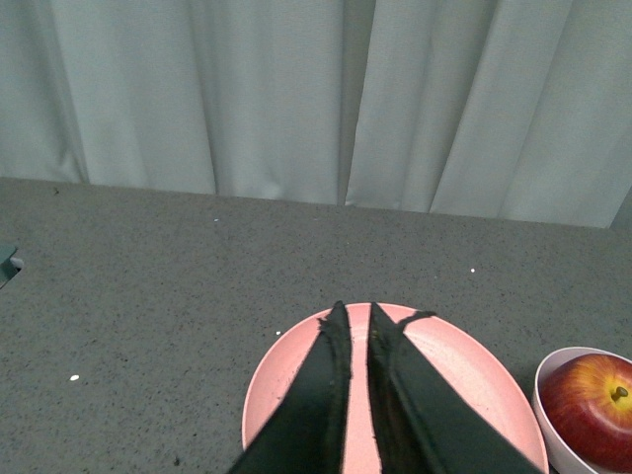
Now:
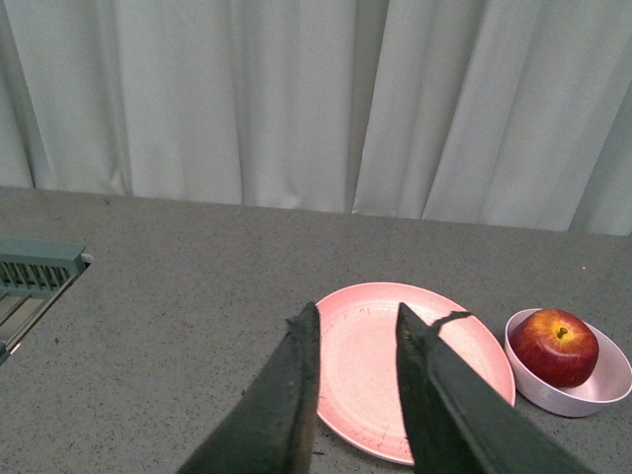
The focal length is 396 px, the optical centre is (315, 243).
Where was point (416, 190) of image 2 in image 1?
[423, 177]
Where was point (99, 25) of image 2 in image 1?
out of view
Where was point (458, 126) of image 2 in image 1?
[478, 98]
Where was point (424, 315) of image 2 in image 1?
[426, 348]
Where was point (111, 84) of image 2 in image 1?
[47, 47]
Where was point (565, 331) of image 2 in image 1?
[624, 392]
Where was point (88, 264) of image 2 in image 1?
[18, 270]
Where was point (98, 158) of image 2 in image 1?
[44, 139]
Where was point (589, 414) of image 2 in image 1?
out of view
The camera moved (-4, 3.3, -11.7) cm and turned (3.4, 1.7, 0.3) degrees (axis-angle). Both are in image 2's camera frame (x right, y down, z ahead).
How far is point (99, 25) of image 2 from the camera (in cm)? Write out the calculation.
In image 1: out of view, so can't triangulate
Depth by eye ~ 60.1 cm
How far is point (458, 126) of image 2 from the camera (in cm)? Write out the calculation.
In image 1: (478, 98)
Lens distortion: small
With the camera's turn undone = (478, 98) rotated by (-3.4, -1.7, -0.3) degrees = (461, 125)
Parallax in x = 461 - 458 = 3 px, too small to triangulate
Depth by eye ~ 61.7 cm
